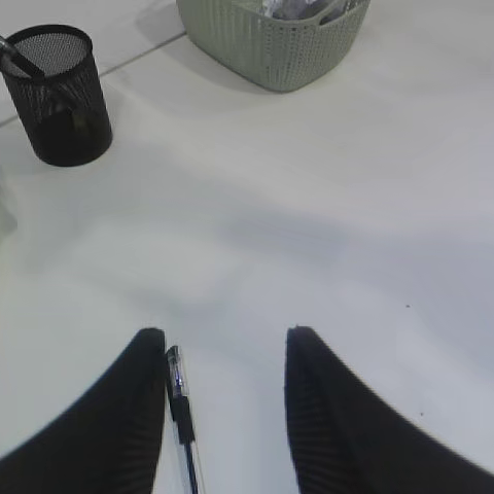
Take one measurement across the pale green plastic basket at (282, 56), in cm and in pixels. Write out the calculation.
True size: about 17.7 cm
Opposite edges: (198, 45), (351, 45)
Size in pixels = 351 - 198 = 153 px
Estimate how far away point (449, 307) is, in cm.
39.4
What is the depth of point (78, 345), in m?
0.380
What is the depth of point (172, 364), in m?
0.364
